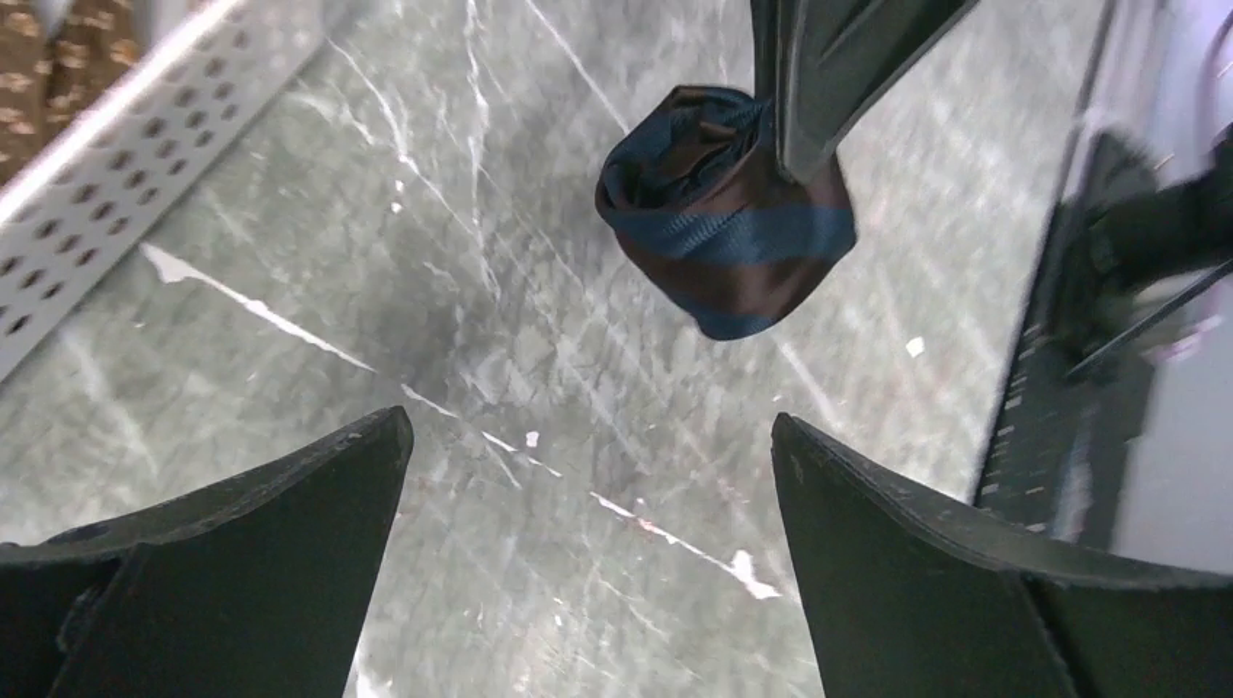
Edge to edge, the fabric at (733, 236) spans 6 centimetres.
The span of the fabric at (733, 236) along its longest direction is 8 centimetres.
